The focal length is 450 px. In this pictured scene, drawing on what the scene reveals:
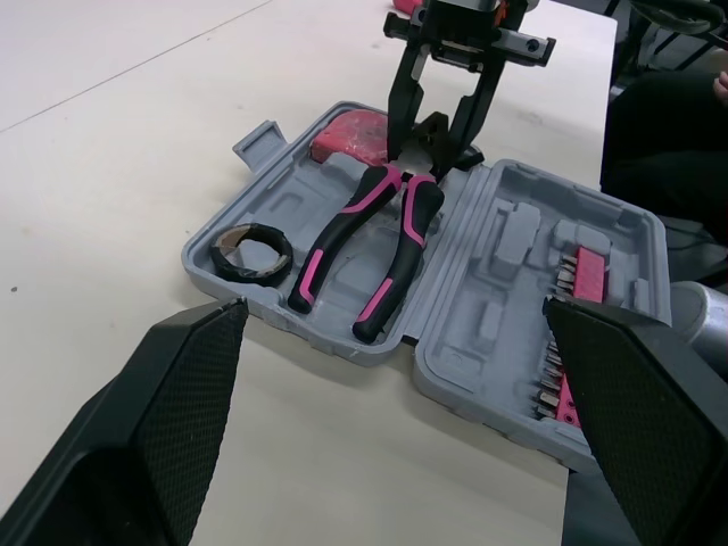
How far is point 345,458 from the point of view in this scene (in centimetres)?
19.0

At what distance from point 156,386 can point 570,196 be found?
0.316 metres

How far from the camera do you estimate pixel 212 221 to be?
244 mm

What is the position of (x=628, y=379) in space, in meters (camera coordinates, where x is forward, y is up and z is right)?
(0.071, -0.016, 0.043)

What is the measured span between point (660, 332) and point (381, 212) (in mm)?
221

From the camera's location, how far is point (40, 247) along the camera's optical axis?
24.2 centimetres

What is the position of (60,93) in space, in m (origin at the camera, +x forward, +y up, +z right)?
(0.342, 0.141, -0.231)

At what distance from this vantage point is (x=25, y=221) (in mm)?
253

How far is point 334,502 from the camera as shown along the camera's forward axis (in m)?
0.179

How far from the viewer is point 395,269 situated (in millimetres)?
229

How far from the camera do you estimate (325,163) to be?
0.980ft

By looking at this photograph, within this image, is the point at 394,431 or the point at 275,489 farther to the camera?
the point at 394,431

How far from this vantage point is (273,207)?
272mm

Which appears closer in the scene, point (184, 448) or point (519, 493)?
point (184, 448)

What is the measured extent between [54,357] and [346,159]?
198 millimetres

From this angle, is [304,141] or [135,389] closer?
[135,389]

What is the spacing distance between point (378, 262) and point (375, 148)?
94mm
